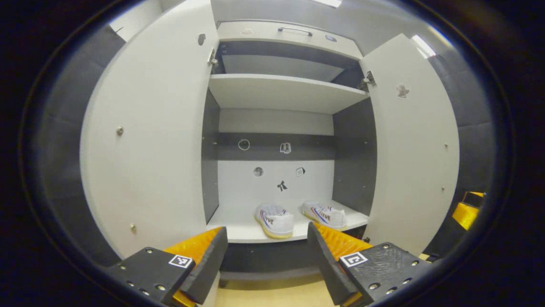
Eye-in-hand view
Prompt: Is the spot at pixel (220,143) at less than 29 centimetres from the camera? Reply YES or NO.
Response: NO.

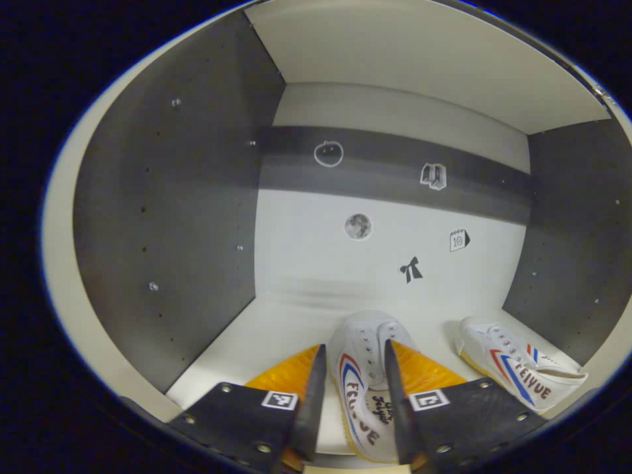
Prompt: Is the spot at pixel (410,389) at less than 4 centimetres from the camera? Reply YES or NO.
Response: NO.

